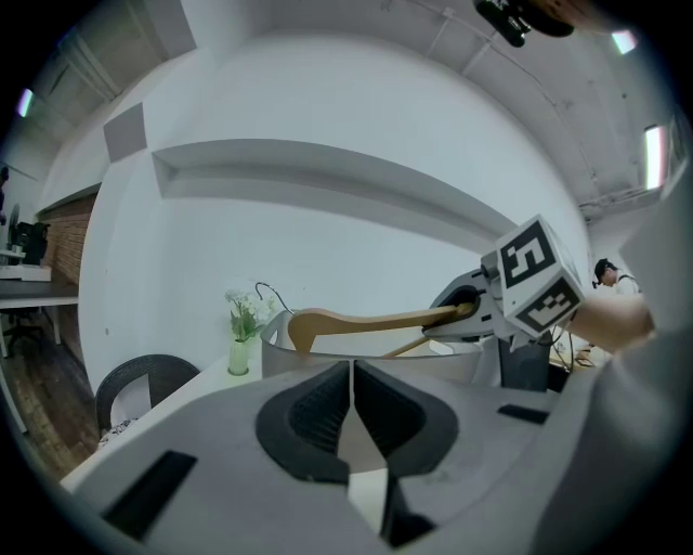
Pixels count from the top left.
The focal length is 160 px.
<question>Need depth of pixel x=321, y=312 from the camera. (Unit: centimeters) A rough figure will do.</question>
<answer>About 21 cm.</answer>
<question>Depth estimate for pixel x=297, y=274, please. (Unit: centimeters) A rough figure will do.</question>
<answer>55 cm or so.</answer>
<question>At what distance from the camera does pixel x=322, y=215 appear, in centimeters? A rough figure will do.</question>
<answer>Somewhere near 57 cm.</answer>
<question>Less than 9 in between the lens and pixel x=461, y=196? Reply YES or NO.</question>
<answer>NO.</answer>
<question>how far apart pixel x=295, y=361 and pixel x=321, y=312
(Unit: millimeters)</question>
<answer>Straight line: 75 mm.</answer>
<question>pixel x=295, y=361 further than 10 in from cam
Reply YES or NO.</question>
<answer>NO.</answer>
